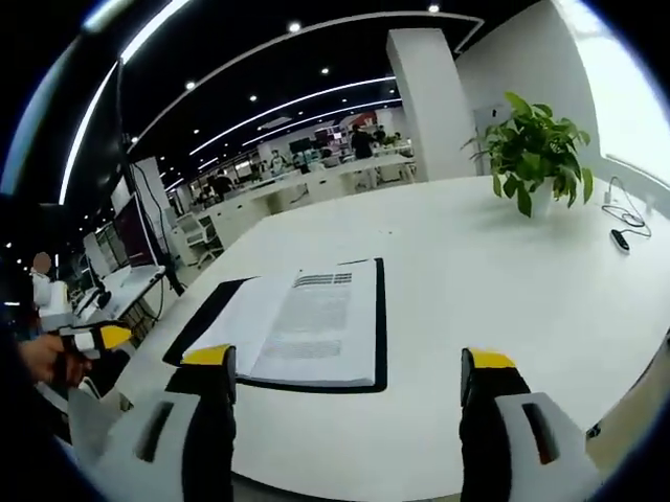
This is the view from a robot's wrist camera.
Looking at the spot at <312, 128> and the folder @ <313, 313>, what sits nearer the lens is the folder @ <313, 313>.
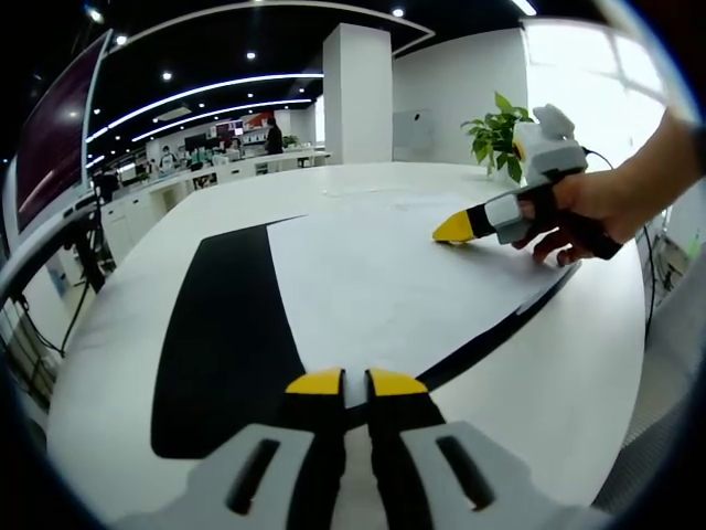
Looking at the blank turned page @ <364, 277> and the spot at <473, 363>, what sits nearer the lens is the spot at <473, 363>.
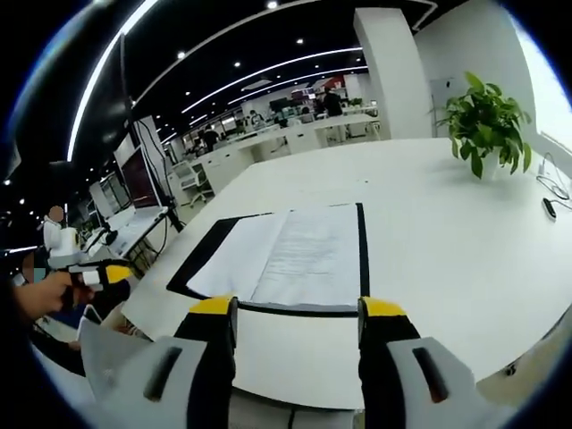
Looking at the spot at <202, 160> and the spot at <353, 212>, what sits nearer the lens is the spot at <353, 212>.
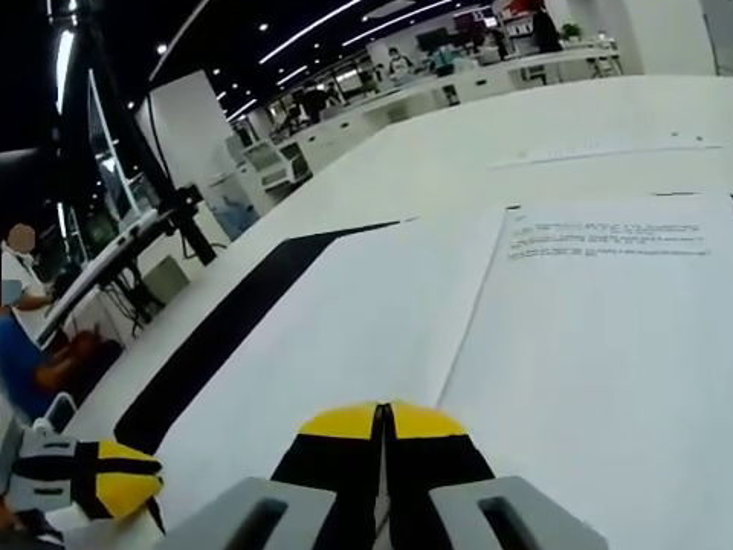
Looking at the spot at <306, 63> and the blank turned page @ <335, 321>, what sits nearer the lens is the blank turned page @ <335, 321>.
